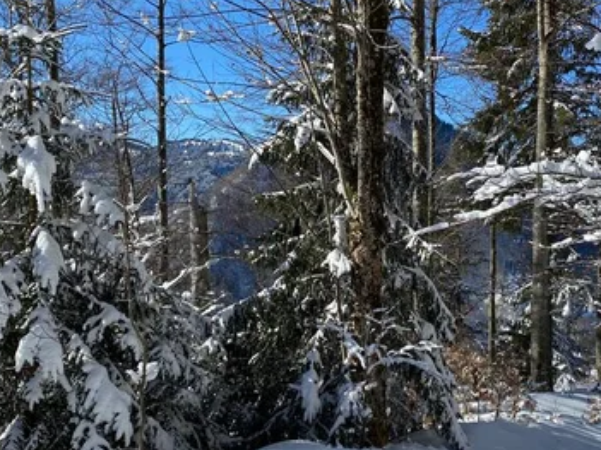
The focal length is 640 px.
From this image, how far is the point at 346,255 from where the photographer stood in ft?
17.7

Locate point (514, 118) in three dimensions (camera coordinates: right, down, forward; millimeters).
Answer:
(4235, -2106, 12241)

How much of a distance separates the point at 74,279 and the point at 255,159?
85.7 inches

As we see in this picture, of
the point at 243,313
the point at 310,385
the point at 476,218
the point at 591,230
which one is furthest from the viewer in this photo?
the point at 243,313

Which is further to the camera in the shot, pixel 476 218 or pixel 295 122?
pixel 295 122

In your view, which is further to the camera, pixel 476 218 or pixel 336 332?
pixel 336 332

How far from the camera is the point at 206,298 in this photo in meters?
8.66

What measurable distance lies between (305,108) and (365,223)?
1883mm

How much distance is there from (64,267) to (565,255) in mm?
10860

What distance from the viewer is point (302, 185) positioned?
22.1 feet

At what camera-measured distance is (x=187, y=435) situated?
253 inches

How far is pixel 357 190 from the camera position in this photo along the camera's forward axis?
535 centimetres

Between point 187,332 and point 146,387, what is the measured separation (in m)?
0.78

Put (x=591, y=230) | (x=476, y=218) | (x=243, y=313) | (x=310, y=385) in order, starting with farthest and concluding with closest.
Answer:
1. (x=243, y=313)
2. (x=310, y=385)
3. (x=591, y=230)
4. (x=476, y=218)

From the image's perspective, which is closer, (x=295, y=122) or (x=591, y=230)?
(x=591, y=230)

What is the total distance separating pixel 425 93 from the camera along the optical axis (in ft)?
26.1

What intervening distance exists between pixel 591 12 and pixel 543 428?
576 cm

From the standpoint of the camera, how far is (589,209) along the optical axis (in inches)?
82.7

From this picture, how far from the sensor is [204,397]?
6844mm

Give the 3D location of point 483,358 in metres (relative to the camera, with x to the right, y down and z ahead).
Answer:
(2.55, 1.86, 8.54)

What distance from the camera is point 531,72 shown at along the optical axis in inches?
451

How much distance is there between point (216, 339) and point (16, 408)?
75.1 inches

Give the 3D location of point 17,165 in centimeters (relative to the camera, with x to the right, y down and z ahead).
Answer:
(-231, -49, 561)
